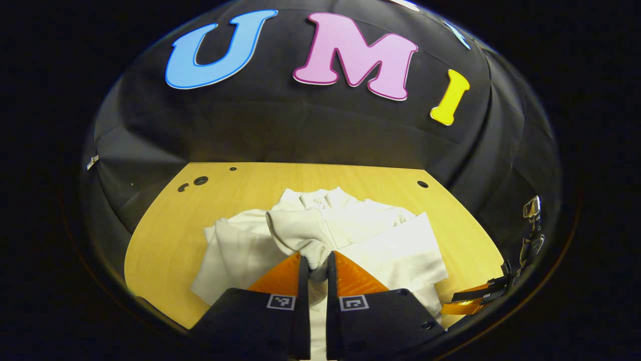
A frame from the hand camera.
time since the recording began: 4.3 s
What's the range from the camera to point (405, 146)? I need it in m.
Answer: Roughly 0.577 m
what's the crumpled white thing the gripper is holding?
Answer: it looks like a white piece of clothing, probably a shirt.
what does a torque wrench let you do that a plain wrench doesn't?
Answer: it lets you tighten a bolt to a specific torque so it's not too loose or too tight.
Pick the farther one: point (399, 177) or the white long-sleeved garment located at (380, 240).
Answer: Point (399, 177)
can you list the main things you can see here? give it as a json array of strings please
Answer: ["white garment", "wooden table", "black gripper with orange fingers", "colorful letters", "black curtain"]
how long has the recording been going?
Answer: 4.3 seconds
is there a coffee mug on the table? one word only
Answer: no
